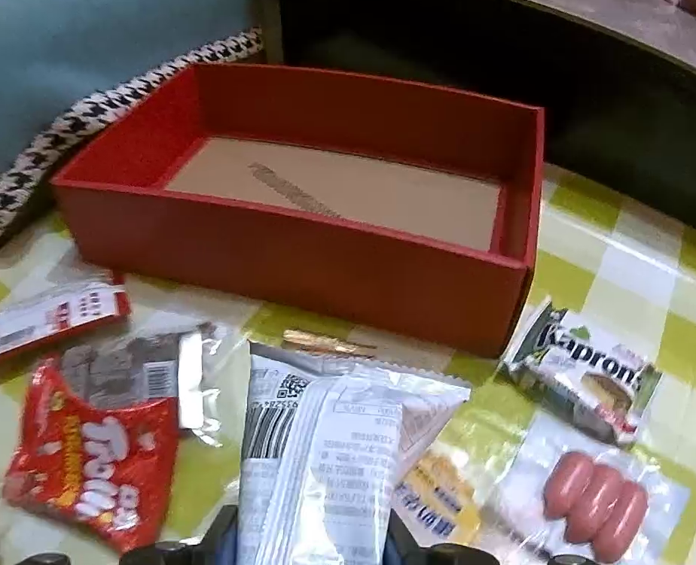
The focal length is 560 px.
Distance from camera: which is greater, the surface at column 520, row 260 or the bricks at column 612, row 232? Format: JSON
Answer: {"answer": null}
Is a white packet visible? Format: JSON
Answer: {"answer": true}
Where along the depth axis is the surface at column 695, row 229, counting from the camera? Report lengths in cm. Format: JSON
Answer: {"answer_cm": 40.1}
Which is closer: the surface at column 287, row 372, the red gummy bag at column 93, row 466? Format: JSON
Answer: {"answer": "surface at column 287, row 372"}
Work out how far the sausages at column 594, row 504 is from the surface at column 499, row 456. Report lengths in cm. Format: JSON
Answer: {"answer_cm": 5.6}
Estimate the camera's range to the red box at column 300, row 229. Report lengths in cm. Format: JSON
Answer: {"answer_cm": 28.5}
